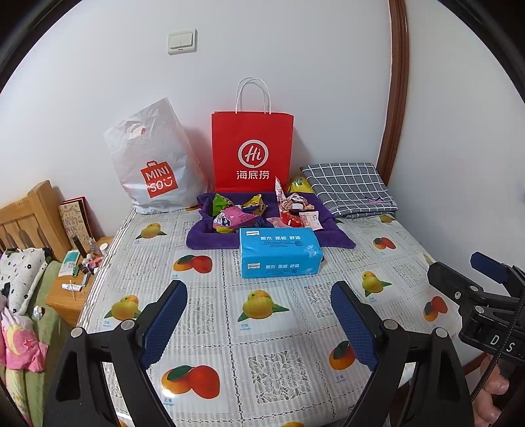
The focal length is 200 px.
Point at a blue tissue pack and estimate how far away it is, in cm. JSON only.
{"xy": [270, 252], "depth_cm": 35.7}
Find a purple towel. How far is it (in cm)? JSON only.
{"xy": [203, 236], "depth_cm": 42.2}
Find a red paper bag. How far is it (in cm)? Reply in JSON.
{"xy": [250, 143], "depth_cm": 51.5}
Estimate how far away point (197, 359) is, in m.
0.237
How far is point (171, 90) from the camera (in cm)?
46.4
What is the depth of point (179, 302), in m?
0.099
